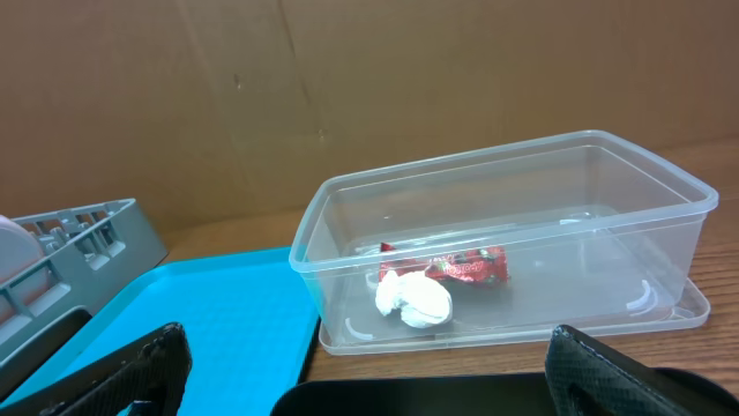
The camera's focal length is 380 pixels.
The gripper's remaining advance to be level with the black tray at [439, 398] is 4.0 in.
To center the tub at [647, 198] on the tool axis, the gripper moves 9.7 in right and 2.3 in down.
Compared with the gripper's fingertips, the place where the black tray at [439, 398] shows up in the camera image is lower.
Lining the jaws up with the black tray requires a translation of 1.9 in right and 5.8 in down.
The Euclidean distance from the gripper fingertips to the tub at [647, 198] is 13.5 in.
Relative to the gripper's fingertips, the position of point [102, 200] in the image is higher.
